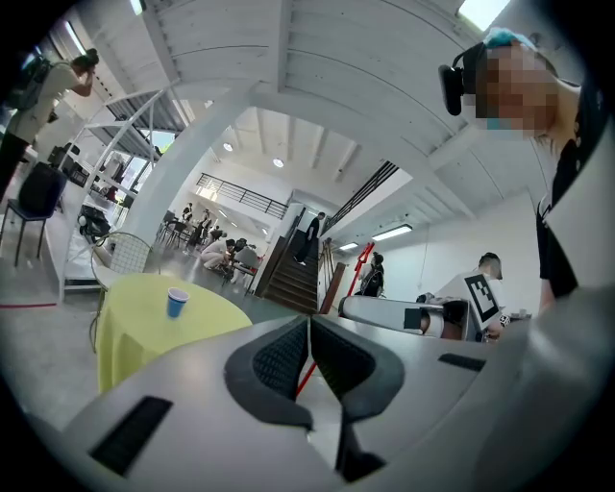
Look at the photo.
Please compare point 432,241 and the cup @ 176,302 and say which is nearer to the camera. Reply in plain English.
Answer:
It's the cup @ 176,302.
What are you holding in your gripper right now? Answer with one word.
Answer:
Nothing
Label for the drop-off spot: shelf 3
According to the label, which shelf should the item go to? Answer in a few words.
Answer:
Shelf 3
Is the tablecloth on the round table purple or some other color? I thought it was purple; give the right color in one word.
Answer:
Yellow
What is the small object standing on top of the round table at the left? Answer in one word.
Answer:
Cup
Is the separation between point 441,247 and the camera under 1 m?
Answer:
No.
